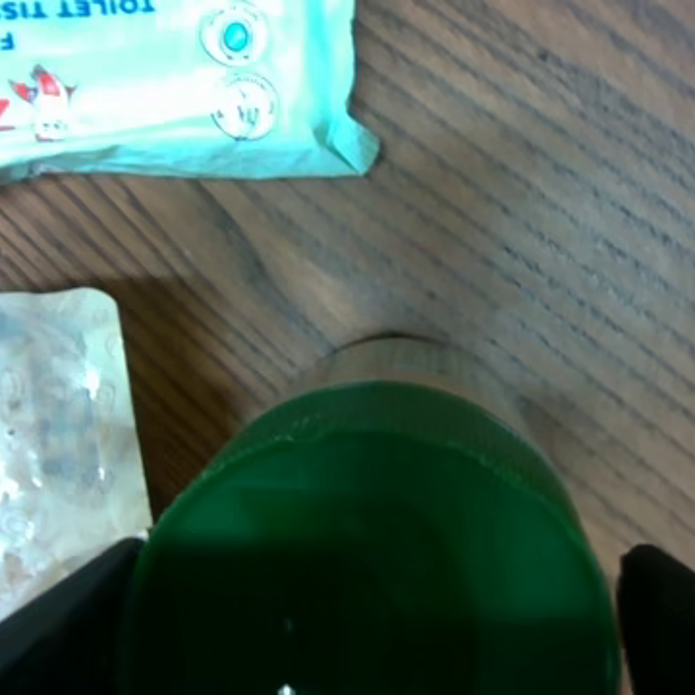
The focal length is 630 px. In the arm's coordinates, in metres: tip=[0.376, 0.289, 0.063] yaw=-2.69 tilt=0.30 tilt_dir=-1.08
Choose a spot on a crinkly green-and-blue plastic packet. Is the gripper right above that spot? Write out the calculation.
Crinkly green-and-blue plastic packet: at (22, 87)
Spot straight below the gripper: (404, 575)
Error right in the picture ≈ -0.080 m
Error up in the picture ≈ 0.082 m
Picture right, in the arm's axes = (cos(yaw), sin(yaw)) = (cos(-2.69), sin(-2.69)) = (-0.900, -0.436)
Picture up, in the arm's axes = (-sin(yaw), cos(yaw)) = (0.436, -0.900)
Move = error right × picture right + error up × picture up = -0.080 × (-0.900, -0.436) + 0.082 × (0.436, -0.900) = (0.108, -0.039) m
Target = tip + move = (0.376, 0.289) + (0.108, -0.039) = (0.484, 0.250) m
Length of the move = √(0.108² + (-0.039)²) = 0.115 m
Lined up (within 0.02 m)? 0.115 ≥ 0.02, so no
